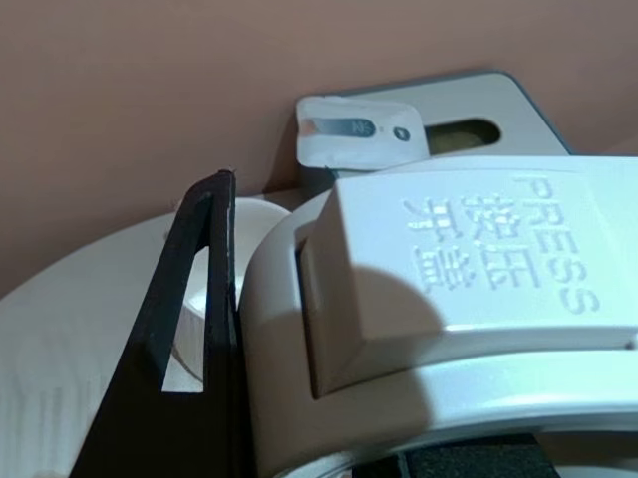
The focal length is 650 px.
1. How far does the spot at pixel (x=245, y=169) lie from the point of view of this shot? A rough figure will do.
around 51 centimetres
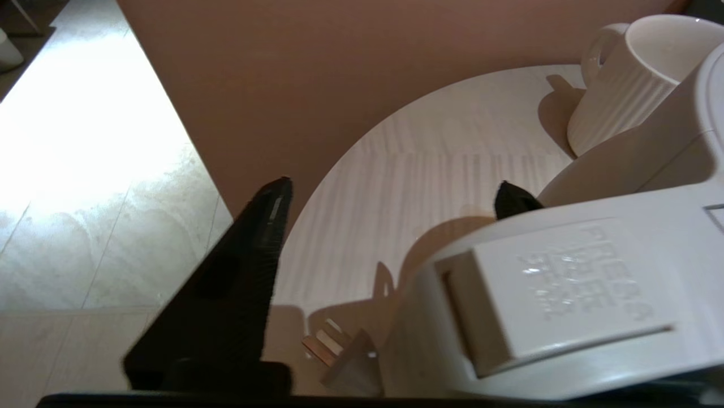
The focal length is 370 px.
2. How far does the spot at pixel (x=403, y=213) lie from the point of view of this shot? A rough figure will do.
around 29 centimetres
